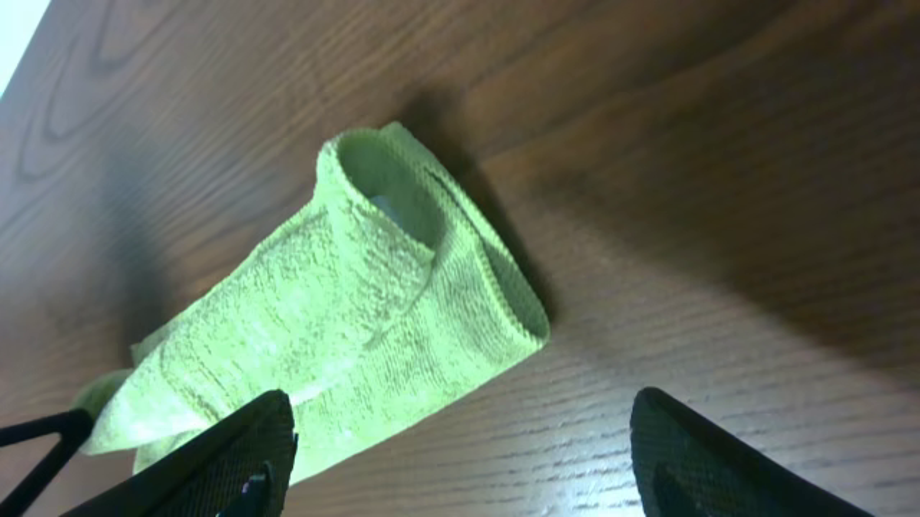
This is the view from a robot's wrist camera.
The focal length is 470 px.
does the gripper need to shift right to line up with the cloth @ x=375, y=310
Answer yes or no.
No.
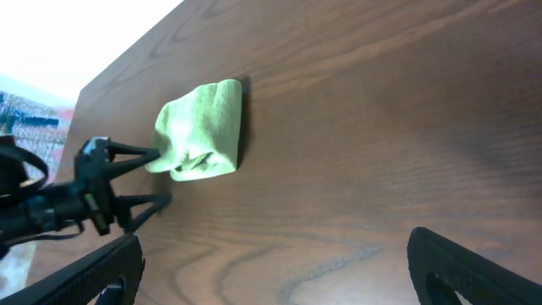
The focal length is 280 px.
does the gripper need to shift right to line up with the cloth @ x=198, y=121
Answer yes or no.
No.
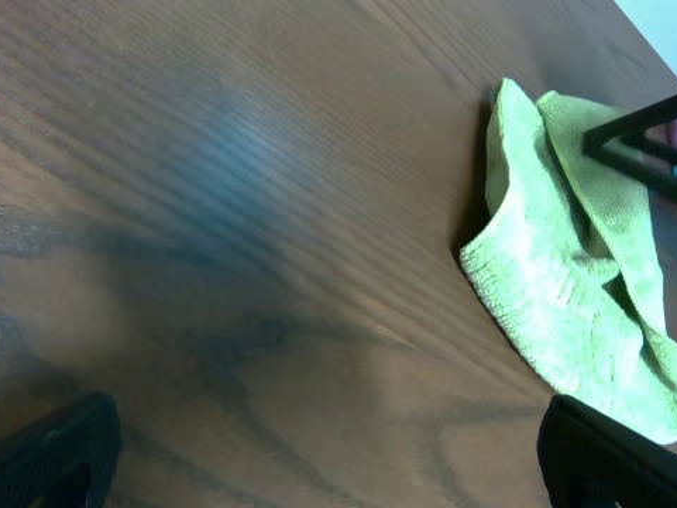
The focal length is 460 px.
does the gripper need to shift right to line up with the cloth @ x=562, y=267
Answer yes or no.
Yes.
